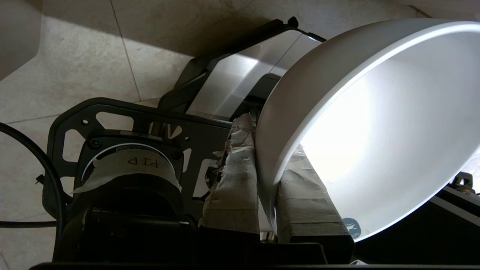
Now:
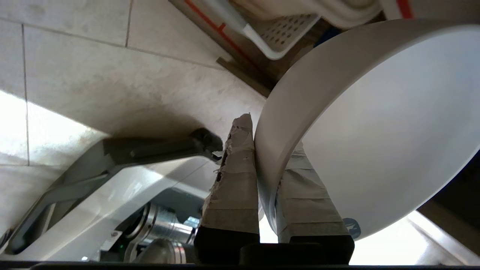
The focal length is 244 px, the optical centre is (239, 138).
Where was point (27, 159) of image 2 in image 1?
[138, 95]
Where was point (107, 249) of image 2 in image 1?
hidden
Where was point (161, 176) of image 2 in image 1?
[256, 61]
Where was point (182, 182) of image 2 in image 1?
[278, 65]
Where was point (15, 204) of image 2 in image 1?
hidden
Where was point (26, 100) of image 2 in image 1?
[122, 37]
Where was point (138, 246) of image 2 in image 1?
hidden
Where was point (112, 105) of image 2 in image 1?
[190, 23]
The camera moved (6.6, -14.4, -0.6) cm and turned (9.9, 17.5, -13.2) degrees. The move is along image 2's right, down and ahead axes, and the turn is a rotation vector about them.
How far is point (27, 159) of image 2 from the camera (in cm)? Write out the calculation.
In image 1: (138, 95)
Lens distortion: small
With the camera's turn undone = (138, 95) rotated by (-9.9, -17.5, 13.2) degrees = (50, 98)
Disparity in y = 98 - 159 = -61 px
Pixels from centre = 98 - 138 = -40 px
Depth = (focal length * move down - pixels from centre * move ahead) / disparity = (244 * (-14.4) - (-40) * (-0.6)) / (-61) = (-3513.6 - 24) / (-61) = -3537.6 / (-61) = 58.0 cm
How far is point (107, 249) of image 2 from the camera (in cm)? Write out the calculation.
In image 1: hidden, so can't triangulate
Depth by eye ≈ 55.1 cm
